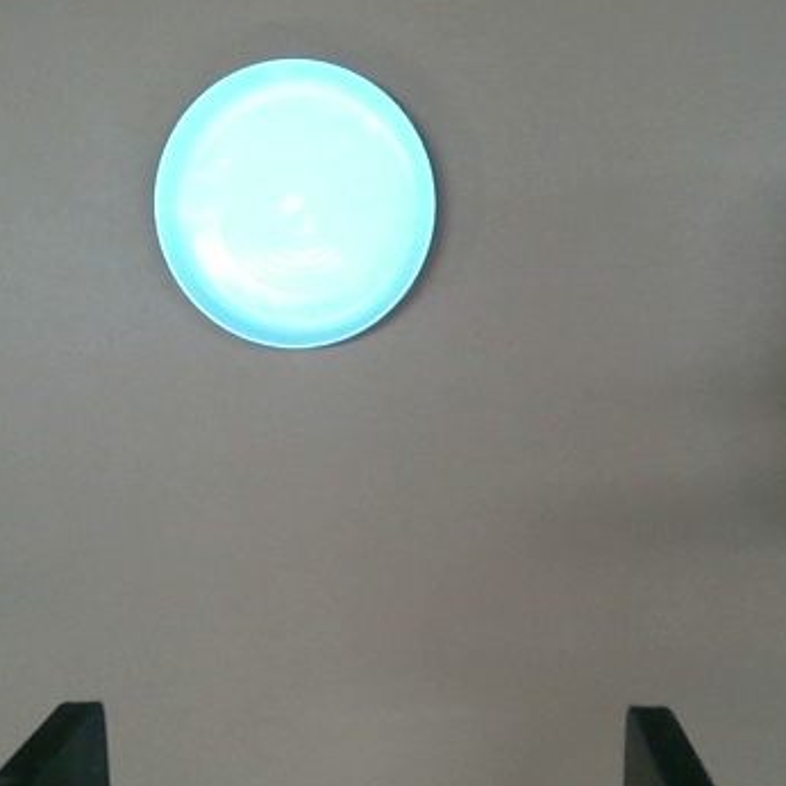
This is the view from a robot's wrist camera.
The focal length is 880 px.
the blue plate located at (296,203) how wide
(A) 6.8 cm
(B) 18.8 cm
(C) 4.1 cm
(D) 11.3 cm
(B)

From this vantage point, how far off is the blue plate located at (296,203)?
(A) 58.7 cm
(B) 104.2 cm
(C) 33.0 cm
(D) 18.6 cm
(A)

